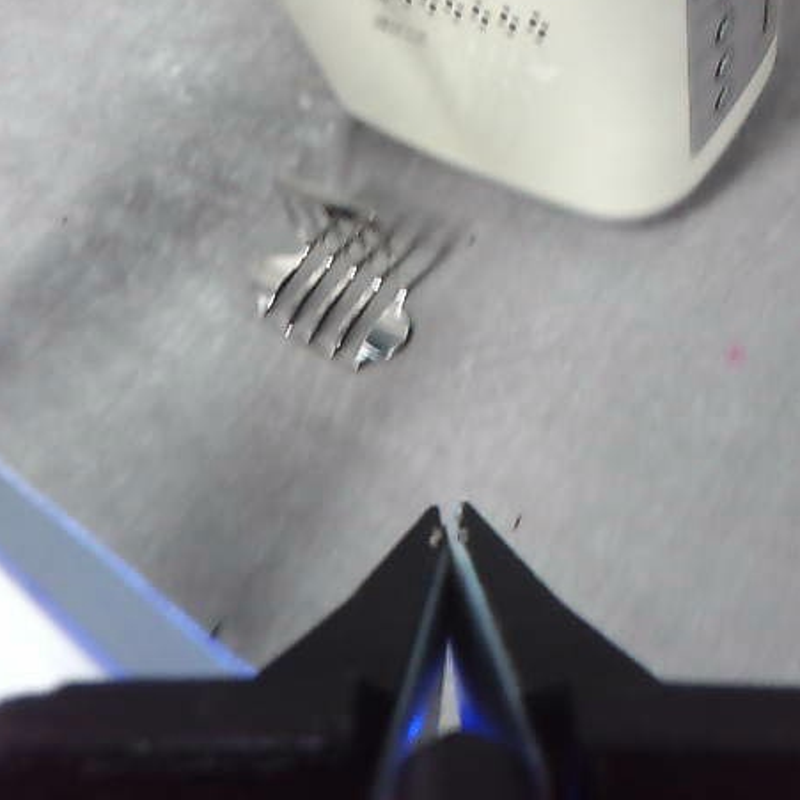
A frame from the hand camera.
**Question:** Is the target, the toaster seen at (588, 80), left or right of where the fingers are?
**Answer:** right

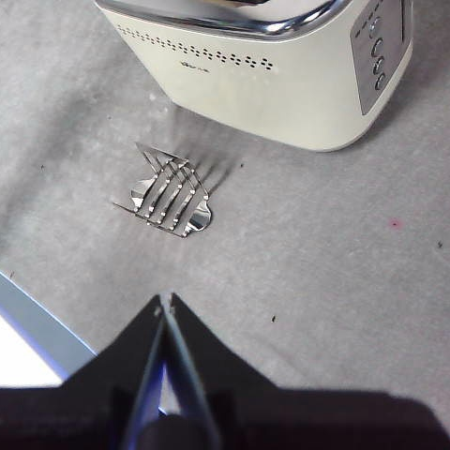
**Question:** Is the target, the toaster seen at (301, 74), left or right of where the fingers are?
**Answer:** right

